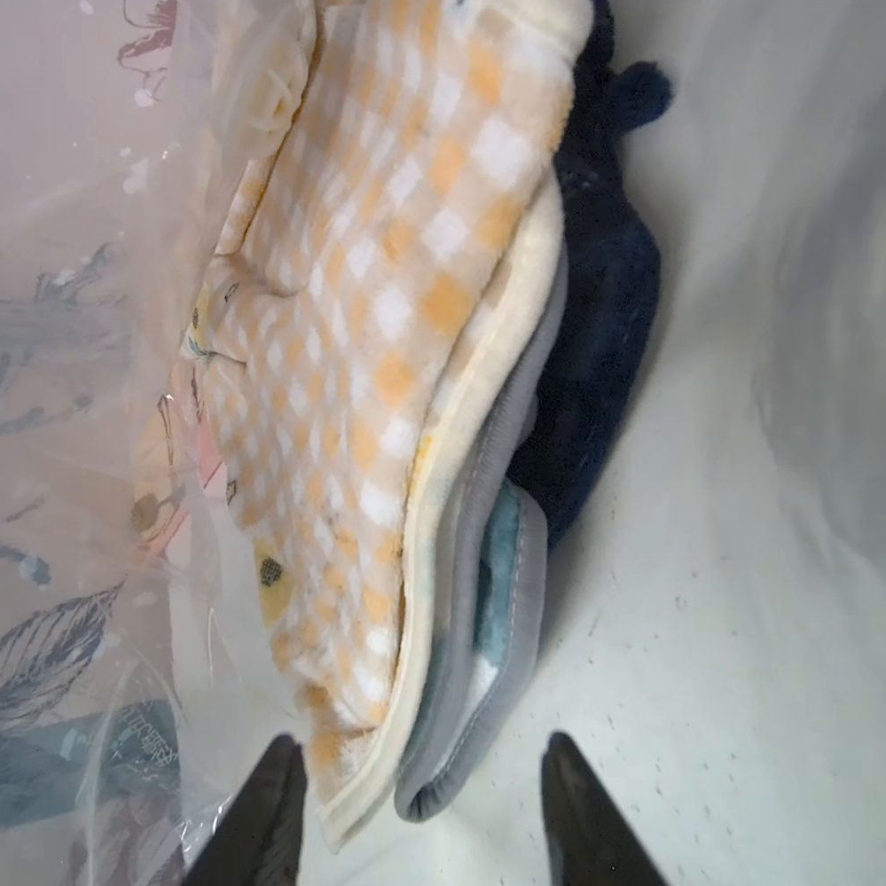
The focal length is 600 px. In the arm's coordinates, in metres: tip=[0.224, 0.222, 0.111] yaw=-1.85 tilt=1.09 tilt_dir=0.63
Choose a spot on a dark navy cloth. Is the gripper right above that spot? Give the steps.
Dark navy cloth: pixel (588, 378)
Where the gripper would land: (753, 665)
Gap right in the picture ≈ -0.033 m
Gap up in the picture ≈ 0.073 m
Picture right, in the arm's axes = (cos(yaw), sin(yaw)) = (cos(-1.85), sin(-1.85)) = (-0.276, -0.961)
Picture up, in the arm's axes = (-sin(yaw), cos(yaw)) = (0.961, -0.276)
Move = gap right × picture right + gap up × picture up = -0.033 × (-0.276, -0.961) + 0.073 × (0.961, -0.276) = (0.079, 0.012) m
New position = tip + move = (0.224, 0.222) + (0.079, 0.012) = (0.303, 0.234) m
Length of the move = √(0.079² + 0.012²) = 0.080 m
Lined up (within 0.02 m)? 0.080 ≥ 0.02, so no
